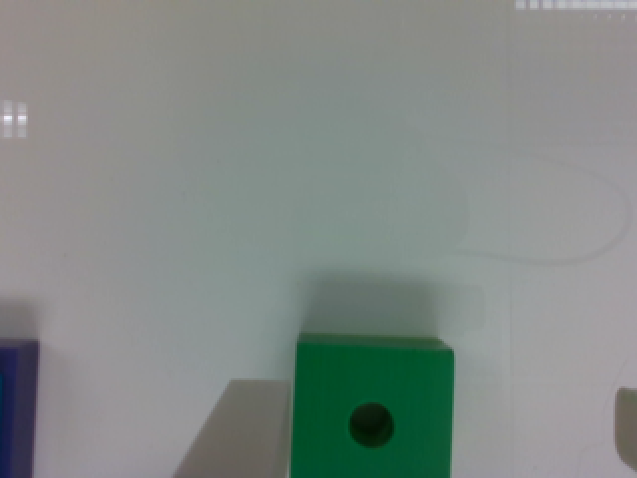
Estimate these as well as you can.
the green block at (373, 409) distance from lens: 9.5 inches
pixel (78, 36) distance from viewpoint: 10.0 inches
measured depth of pixel (385, 313): 9.9 inches
depth to pixel (130, 74): 10.0 inches
sensor-to-pixel (454, 88) distance: 10.0 inches
pixel (522, 162) camera distance: 10.0 inches
